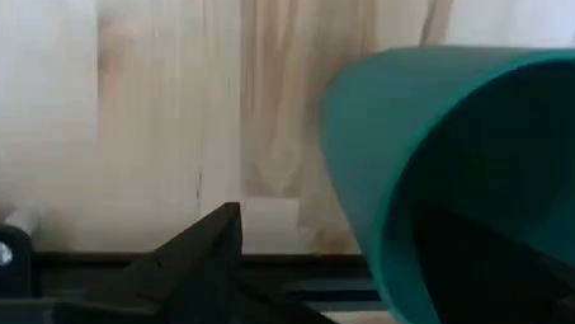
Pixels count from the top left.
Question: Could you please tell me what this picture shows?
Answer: The picture is a slightly blurry close-up from a gripper's camera, with black gripper fingers around a teal cup against a light wooden surface.

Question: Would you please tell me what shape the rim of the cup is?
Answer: The rim is rounded, forming a curved opening.

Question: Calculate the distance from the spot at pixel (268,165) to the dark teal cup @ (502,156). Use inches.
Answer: ~4.3 inches.

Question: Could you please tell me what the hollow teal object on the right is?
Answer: It appears to be a cup.

